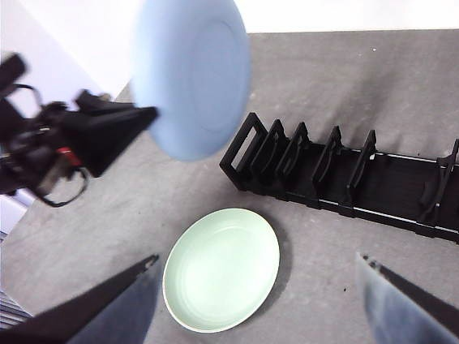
how much to nudge the hand left or right for the blue plate seen at (190, 77)
Answer in centimeters. Roughly is fine.
Answer:
8 cm to the left
Moving forward 50 cm along where it's aimed, does the hand stay short of the blue plate seen at (190, 77)? Answer yes or no.
Answer:
no
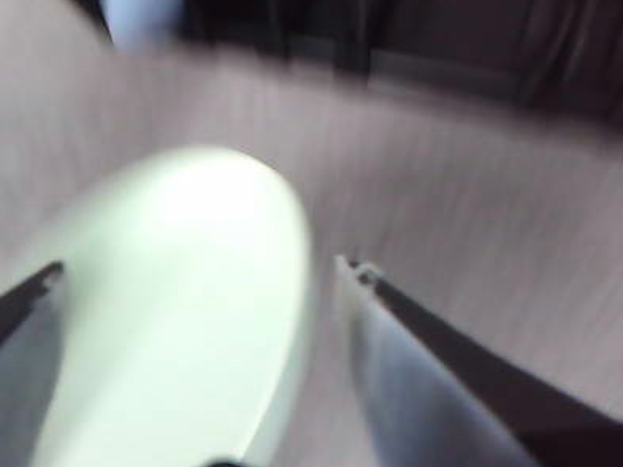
how much to nudge the hand left or right for the black rack seen at (409, 2)
Answer in centimeters. Roughly is fine.
Answer:
13 cm to the right
Moving forward 23 cm along where it's aimed, does the hand stay short of the black rack seen at (409, 2)? Answer yes or no.
Answer:
yes
